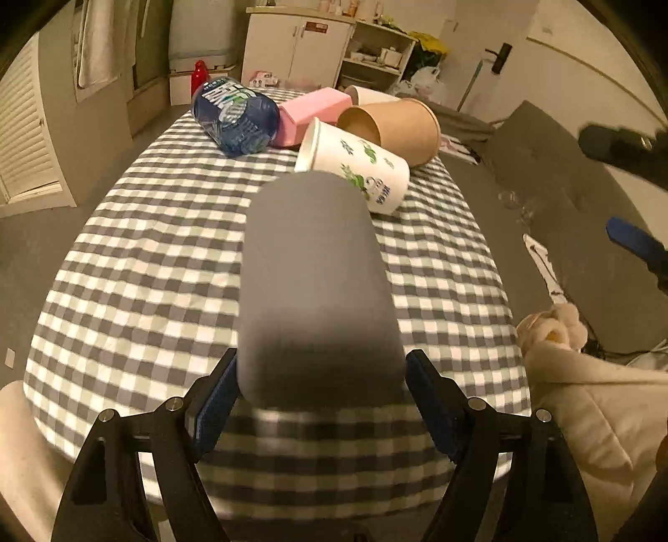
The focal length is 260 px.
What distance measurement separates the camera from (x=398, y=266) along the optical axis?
0.19 metres

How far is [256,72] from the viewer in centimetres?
132.1

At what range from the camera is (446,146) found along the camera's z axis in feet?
2.97

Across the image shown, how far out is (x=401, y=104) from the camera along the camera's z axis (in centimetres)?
21.7

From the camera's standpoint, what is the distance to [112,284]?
0.427 feet

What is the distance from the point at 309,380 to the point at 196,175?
0.21 metres

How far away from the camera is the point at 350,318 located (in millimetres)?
89

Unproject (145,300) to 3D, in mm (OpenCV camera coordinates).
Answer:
(-111, 9, 132)

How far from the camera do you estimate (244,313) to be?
97 millimetres

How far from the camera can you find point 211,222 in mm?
176

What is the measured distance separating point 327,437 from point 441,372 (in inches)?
3.34

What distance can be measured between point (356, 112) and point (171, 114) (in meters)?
1.83

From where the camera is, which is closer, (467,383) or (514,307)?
(467,383)

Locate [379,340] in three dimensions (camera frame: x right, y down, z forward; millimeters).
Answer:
(20, 20, 91)

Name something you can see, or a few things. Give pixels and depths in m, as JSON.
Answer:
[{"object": "grey cup", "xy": [317, 287], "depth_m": 0.092}]

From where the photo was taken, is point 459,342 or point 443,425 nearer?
point 443,425

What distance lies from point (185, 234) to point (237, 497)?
170 millimetres

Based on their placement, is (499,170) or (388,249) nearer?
(388,249)
